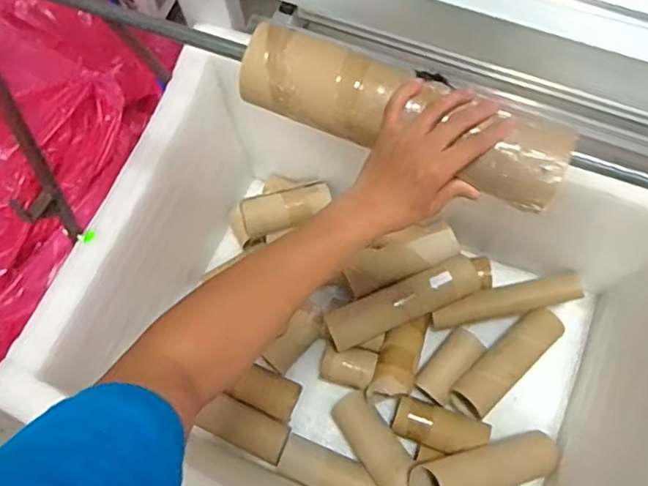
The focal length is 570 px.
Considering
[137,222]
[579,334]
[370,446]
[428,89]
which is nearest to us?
[428,89]

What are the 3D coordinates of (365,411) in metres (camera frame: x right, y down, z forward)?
(0.083, 0.334, 1.132)

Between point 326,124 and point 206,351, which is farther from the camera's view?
point 326,124

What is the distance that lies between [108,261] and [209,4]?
49.7 cm

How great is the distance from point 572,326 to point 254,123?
33.35 inches

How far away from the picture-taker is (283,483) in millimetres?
1131

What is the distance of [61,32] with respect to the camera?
133.8 centimetres

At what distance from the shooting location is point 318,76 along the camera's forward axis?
1.666 ft

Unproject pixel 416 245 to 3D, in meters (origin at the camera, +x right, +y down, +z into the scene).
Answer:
(0.185, 0.005, 1.146)

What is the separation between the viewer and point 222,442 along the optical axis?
1116 millimetres

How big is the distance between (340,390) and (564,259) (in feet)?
1.823

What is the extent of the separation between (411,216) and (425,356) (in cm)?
80.4

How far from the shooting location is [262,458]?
1130 millimetres

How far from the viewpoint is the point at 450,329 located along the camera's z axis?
125.0 centimetres

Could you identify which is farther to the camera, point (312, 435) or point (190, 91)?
point (312, 435)

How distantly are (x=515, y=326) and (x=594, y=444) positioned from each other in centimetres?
27.4

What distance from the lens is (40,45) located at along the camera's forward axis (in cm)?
133.6

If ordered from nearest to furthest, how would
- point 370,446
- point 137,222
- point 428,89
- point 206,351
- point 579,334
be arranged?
point 206,351, point 428,89, point 137,222, point 370,446, point 579,334

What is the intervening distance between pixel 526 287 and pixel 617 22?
1.724 ft

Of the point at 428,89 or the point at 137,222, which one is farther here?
the point at 137,222

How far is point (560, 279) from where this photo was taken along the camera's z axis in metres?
1.168

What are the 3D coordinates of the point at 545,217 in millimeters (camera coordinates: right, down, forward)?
(477, -56, 1235)

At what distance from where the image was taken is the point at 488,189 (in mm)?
515
